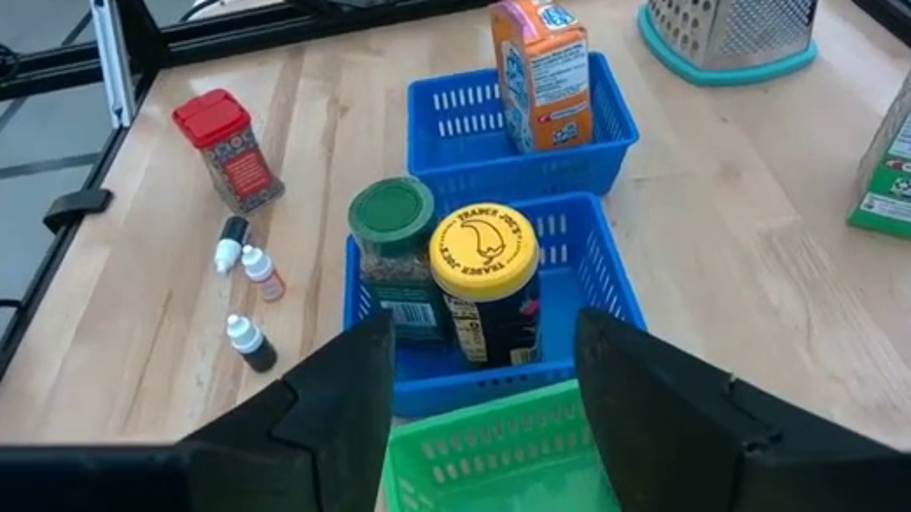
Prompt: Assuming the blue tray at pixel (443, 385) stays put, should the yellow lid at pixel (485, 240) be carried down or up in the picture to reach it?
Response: down

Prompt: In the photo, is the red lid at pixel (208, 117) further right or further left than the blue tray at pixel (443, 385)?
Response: left

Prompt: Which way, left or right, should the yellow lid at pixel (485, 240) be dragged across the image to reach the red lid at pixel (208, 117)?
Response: left

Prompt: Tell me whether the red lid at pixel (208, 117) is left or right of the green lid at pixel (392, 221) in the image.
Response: left

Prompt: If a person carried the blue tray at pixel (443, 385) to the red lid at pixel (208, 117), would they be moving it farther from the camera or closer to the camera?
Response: farther

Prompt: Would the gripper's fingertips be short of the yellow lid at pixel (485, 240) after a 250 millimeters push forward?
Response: No.

